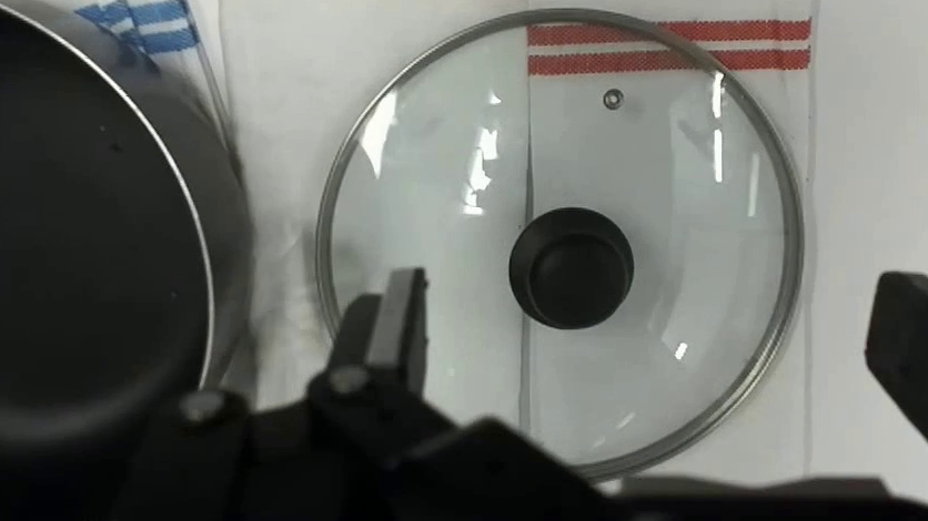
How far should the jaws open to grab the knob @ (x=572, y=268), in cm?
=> Somewhere near 5.9 cm.
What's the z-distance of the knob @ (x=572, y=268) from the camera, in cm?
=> About 37.8 cm from the camera.
